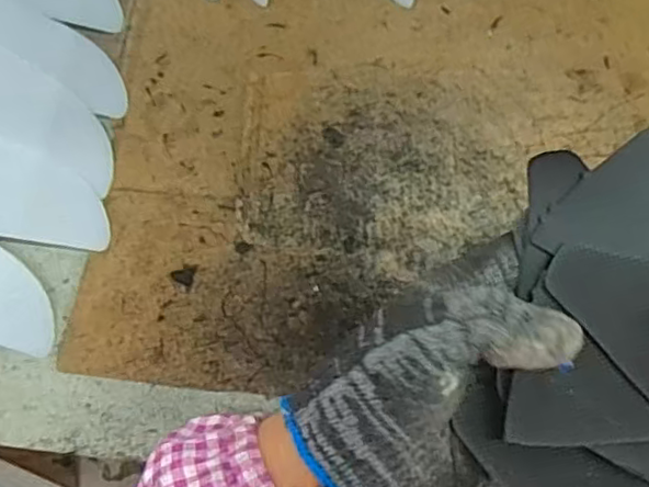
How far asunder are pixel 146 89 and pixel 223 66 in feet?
0.195

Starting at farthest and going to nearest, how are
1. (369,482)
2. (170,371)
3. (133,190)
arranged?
(133,190) → (170,371) → (369,482)

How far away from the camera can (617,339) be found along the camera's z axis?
0.253 meters

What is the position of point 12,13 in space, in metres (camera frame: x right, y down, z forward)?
(-0.227, -0.167, 0.508)

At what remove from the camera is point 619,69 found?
491 millimetres

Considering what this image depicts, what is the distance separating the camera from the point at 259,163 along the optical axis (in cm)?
48.1

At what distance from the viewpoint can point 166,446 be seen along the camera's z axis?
277 mm

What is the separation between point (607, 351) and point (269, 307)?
0.802 ft

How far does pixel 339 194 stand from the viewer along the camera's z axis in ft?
1.539

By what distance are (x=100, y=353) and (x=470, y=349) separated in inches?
11.41

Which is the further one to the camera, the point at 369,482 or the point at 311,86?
the point at 311,86

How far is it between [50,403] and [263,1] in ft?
1.069

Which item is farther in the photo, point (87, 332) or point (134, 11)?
point (134, 11)

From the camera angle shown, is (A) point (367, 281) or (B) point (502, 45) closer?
(A) point (367, 281)

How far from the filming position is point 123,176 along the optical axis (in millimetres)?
496

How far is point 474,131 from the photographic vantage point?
0.477 metres

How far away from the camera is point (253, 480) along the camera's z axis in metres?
0.256

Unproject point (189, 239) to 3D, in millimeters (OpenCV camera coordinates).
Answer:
(-93, -3, 474)

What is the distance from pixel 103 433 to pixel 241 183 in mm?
187

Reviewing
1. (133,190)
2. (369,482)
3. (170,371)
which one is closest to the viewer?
(369,482)

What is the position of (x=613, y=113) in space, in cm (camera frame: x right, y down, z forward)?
(20.1, -9.0, 47.5)

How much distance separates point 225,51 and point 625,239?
0.353 m

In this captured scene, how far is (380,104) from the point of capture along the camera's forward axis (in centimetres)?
49.0
